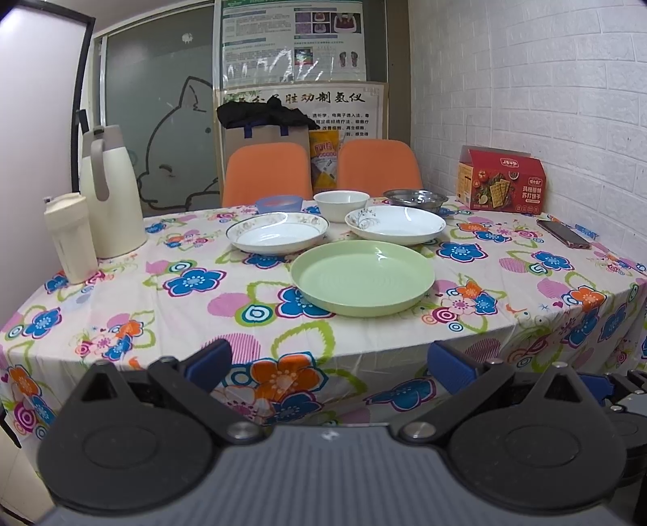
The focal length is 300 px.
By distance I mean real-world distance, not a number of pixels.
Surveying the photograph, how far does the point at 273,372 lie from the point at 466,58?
1.273 metres

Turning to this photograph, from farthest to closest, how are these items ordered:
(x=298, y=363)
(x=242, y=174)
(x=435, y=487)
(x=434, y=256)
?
(x=242, y=174) → (x=434, y=256) → (x=298, y=363) → (x=435, y=487)

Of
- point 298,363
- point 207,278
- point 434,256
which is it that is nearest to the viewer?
point 298,363

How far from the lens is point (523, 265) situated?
1.373ft

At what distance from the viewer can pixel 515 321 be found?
291 mm

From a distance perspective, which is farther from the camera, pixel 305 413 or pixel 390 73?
pixel 390 73

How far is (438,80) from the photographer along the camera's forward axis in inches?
45.26

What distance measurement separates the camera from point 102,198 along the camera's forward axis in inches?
16.14

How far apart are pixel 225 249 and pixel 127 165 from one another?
0.281 metres

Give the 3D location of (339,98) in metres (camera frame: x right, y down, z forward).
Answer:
(0.026, -0.938, 1.469)

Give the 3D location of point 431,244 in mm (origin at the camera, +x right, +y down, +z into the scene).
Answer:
(167, -42, 498)

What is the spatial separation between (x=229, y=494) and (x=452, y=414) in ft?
0.175

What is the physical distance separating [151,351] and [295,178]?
986 mm

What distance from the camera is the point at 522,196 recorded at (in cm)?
67.3

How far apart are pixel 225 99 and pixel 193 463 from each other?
175.7cm

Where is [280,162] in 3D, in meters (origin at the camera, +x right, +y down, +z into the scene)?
(-0.215, -0.424, 1.138)

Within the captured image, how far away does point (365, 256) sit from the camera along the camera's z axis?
457 mm

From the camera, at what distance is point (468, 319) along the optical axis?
11.98 inches

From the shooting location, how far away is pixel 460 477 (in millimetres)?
42

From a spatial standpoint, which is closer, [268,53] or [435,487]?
[435,487]

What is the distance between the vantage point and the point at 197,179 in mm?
1603

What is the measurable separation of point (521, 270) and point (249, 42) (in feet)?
5.512

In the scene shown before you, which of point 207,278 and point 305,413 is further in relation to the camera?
point 207,278
